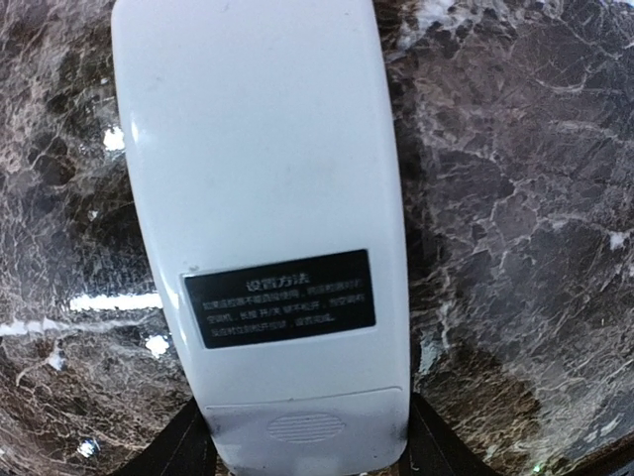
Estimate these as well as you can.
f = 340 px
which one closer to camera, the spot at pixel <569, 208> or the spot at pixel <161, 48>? spot at pixel <161, 48>
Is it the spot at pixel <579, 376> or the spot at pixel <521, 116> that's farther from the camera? spot at pixel <579, 376>
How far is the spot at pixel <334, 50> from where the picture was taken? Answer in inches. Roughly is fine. 2
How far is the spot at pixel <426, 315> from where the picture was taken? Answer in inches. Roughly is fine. 3
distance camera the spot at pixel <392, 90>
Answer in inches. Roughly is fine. 3
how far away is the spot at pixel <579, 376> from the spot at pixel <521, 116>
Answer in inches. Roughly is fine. 4
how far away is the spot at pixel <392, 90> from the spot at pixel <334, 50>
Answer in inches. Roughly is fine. 1
